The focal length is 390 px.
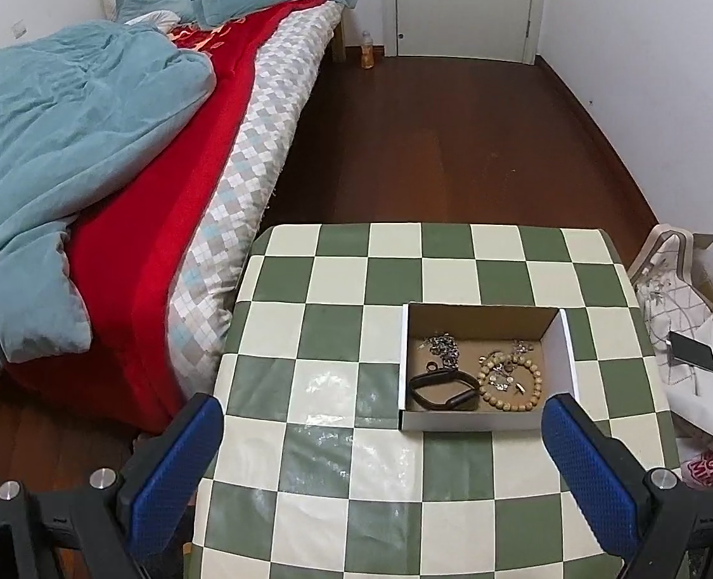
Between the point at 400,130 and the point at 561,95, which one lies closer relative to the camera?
the point at 400,130

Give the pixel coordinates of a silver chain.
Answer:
(444, 345)

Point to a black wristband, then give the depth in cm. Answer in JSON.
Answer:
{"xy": [441, 391], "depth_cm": 40.6}

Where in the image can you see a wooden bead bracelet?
(509, 374)

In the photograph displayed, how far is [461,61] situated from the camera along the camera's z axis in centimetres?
192.4

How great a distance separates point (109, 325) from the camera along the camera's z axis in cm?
45.2

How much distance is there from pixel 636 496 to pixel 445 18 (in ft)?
7.64

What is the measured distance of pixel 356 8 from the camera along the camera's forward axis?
68.14 inches

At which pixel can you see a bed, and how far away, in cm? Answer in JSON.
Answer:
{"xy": [80, 208], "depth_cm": 52.4}

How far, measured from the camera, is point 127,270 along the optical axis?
1.569 feet

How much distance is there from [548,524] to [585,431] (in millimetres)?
328

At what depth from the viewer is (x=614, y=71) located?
111.2cm

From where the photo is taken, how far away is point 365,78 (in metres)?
1.81

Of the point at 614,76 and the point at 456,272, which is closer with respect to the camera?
the point at 456,272

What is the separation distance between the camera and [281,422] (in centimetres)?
40.1

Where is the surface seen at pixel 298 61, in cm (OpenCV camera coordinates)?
(-17.7, -66.2, 98.6)

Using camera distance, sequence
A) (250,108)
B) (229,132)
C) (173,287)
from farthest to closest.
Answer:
(250,108) > (229,132) > (173,287)

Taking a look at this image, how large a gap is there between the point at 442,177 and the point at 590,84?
913 mm

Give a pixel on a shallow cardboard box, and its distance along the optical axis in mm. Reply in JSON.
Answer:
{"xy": [565, 362], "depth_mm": 350}

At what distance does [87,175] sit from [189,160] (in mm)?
194

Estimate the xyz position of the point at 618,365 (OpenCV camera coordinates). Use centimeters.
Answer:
(32.4, 9.7, 39.7)

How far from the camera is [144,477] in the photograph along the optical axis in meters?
0.07

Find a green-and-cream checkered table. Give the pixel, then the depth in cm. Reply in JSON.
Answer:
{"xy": [346, 518], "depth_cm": 33.6}
